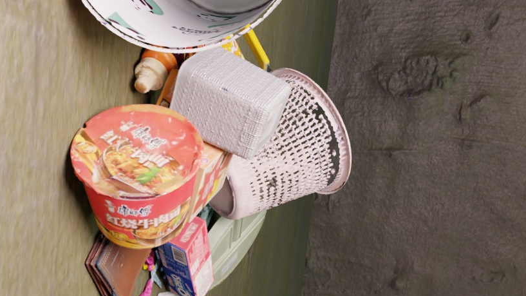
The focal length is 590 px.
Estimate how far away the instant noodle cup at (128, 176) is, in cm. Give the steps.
Edges: (136, 104), (136, 248)
Real size across the view ≈ 15.8 cm
Size in the image = 248 − 104 = 144 px
Depth = focal length × real size / size in the image = 590 × 15.8 / 144 = 64.7 cm
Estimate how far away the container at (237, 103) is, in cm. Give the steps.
Edges: (177, 72), (277, 126)
Real size across the view ≈ 13.5 cm
Size in the image = √((277 − 177)² + (126 − 72)²) = 114 px
Depth = focal length × real size / size in the image = 590 × 13.5 / 114 = 69.9 cm
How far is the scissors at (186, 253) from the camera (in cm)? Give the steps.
Edges: (200, 213), (201, 295)
Real size across the view ≈ 14.1 cm
Size in the image = √((201 − 200)² + (295 − 213)²) = 82 px
Depth = focal length × real size / size in the image = 590 × 14.1 / 82 = 101.5 cm
